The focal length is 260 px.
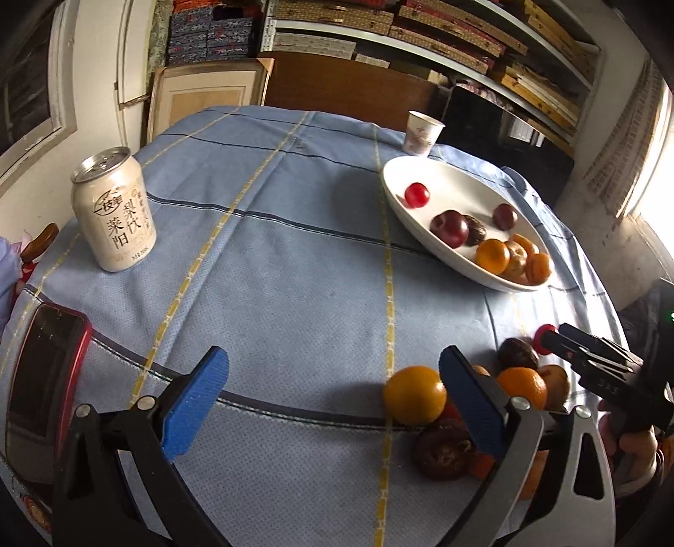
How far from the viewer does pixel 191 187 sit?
25.0 cm

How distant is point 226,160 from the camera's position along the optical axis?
30.0 centimetres

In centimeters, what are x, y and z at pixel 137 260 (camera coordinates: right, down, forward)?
(-16.1, -1.4, 16.8)

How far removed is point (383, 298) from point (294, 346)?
8.2cm

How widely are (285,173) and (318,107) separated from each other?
1024 mm

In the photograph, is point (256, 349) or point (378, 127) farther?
point (378, 127)

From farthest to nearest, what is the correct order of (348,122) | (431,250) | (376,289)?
(348,122), (431,250), (376,289)

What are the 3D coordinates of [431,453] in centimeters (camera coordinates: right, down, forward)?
(5.4, 9.7, 11.2)

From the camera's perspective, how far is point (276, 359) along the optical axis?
0.15 meters

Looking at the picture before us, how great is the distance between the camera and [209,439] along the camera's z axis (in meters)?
0.11

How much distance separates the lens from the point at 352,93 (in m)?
1.01

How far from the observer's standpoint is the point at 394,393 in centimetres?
13.4

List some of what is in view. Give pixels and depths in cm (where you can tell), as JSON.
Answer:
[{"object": "pale drink can", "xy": [113, 214]}, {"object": "paper cup", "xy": [421, 132], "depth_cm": 41.1}, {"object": "orange fruit", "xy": [410, 396], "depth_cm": 12.7}, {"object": "red case", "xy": [42, 378]}, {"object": "white oval plate", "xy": [426, 172], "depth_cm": 34.7}, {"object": "red tomato", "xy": [543, 338], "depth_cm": 18.2}]

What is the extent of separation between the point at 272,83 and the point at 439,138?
33.82 inches

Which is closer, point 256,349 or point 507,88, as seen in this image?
point 256,349

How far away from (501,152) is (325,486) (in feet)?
4.97

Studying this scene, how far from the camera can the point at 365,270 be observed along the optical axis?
22.0cm

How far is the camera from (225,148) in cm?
32.3
